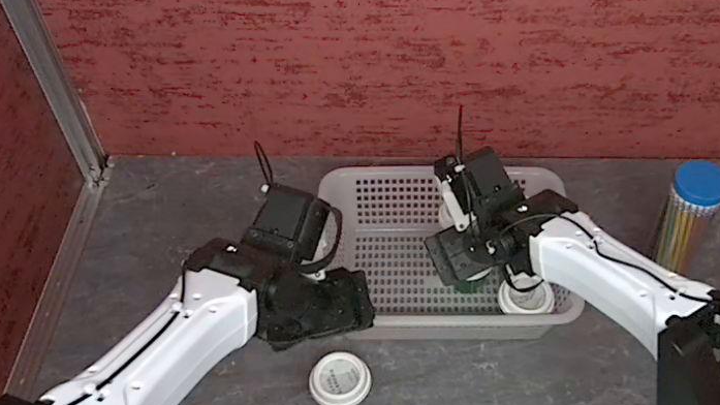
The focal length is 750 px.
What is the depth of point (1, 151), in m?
1.010
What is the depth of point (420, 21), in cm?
105.5
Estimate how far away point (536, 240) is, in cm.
71.5
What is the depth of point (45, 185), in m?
1.147
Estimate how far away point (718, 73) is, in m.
1.132
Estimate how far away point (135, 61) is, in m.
1.125
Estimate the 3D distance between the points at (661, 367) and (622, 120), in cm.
69.5
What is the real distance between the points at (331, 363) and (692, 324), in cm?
46.9
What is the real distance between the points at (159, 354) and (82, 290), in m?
0.633
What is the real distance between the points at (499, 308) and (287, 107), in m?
0.482
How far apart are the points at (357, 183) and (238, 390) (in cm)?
33.1
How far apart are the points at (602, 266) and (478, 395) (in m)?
0.372
